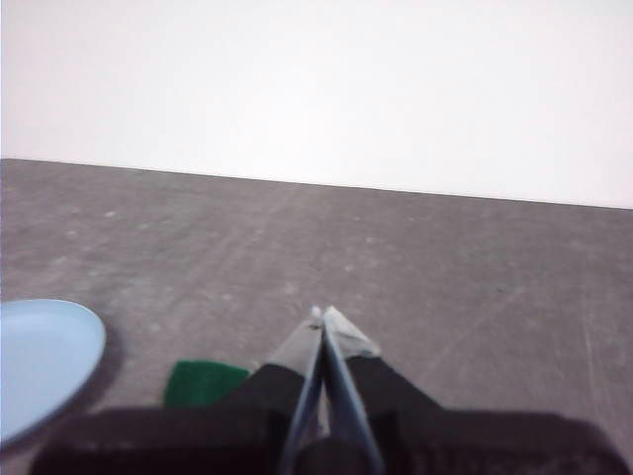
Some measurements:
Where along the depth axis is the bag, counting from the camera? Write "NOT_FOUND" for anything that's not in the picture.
NOT_FOUND

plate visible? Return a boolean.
true

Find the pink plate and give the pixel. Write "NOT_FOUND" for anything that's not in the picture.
NOT_FOUND

